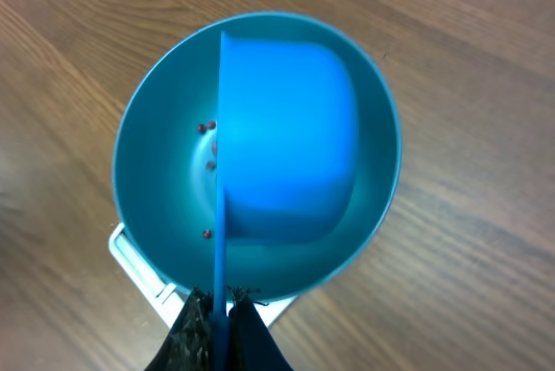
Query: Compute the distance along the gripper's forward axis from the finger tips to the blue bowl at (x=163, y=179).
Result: That'd be 15.6 cm.
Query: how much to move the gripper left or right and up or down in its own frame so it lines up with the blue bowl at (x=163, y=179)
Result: Go 4.9 cm to the left and 2.7 cm down.
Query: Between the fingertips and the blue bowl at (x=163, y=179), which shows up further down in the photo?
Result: In the photo, the fingertips appear further down.
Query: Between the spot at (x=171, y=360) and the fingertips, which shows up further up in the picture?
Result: The fingertips are further up in the picture.
